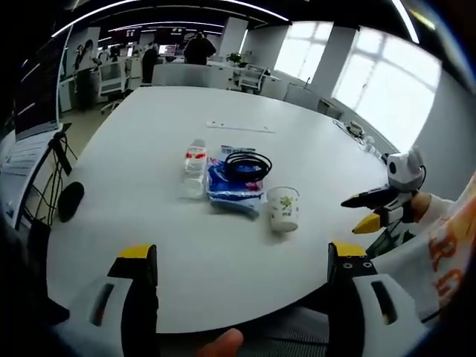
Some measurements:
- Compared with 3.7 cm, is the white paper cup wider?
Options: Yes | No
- Yes
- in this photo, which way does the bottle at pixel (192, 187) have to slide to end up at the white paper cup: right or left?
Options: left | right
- right
